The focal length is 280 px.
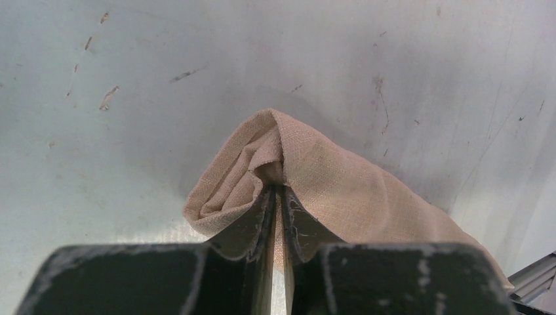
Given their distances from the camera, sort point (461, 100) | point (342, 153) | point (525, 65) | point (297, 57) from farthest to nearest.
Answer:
point (525, 65), point (461, 100), point (342, 153), point (297, 57)

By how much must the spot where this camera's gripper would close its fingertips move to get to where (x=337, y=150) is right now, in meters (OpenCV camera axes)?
(0.037, -0.023, 0.020)

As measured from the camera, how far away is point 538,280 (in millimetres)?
543

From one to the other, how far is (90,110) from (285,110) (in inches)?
3.52

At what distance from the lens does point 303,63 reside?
0.495ft

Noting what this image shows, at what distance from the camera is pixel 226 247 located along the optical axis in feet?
0.23

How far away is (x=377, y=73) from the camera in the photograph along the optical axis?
0.18 meters

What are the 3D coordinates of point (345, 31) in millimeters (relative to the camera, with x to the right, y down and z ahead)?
(37, -72, 159)

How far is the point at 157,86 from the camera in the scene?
11.9cm

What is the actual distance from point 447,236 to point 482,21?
0.18 metres

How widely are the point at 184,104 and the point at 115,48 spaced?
0.109ft

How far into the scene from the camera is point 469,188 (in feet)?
0.96

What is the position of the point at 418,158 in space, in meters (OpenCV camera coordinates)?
(0.114, 0.000, 0.230)

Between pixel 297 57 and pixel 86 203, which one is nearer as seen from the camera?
pixel 86 203

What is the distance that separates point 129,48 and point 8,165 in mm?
61

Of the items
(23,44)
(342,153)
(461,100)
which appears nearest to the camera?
(23,44)

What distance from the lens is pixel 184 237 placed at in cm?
14.4

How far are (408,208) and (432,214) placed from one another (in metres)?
0.04

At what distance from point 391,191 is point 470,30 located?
0.461 feet

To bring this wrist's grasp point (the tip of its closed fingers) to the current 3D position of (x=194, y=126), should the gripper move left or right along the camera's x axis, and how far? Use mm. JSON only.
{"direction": "left", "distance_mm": 38}

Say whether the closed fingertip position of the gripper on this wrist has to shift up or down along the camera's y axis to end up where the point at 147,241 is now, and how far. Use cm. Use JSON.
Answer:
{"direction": "down", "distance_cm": 2.2}

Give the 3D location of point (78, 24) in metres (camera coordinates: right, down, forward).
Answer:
(-0.072, -0.048, 0.100)

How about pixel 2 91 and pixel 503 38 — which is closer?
pixel 2 91

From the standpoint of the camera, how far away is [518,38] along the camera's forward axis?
258 millimetres

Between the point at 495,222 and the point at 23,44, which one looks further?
the point at 495,222

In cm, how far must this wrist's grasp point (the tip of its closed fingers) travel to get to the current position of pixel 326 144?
3.9

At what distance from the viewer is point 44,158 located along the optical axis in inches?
4.17
